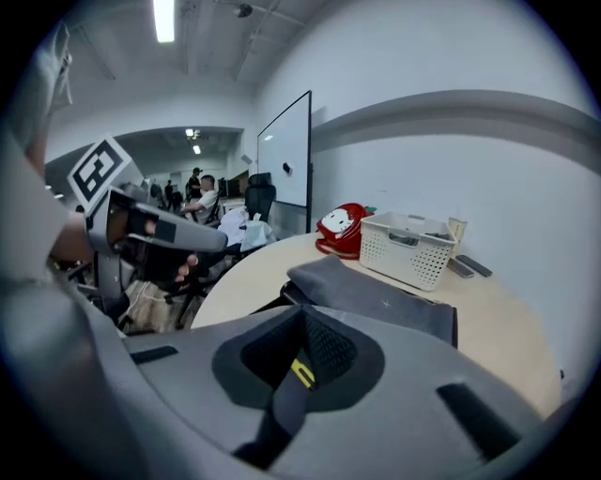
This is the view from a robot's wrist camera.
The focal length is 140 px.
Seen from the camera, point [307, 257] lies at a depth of 48 cm.
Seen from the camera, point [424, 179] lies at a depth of 57 cm.
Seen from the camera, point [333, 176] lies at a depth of 112 cm.
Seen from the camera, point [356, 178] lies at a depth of 95 cm.
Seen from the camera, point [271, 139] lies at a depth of 137 cm.
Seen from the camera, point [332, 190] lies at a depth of 116 cm.
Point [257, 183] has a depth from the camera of 158 cm.
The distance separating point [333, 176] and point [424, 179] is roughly 69 cm.
